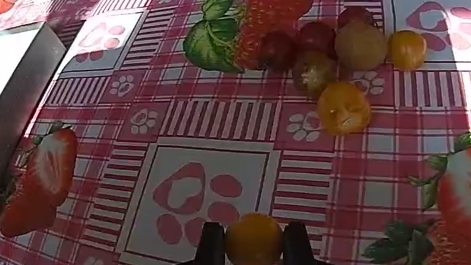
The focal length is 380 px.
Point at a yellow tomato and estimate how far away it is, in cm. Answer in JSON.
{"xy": [344, 107], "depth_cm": 16.4}
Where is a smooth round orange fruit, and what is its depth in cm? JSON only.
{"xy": [252, 242], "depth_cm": 11.7}
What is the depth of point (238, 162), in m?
0.187
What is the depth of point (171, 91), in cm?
22.5
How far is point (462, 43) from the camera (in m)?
0.187
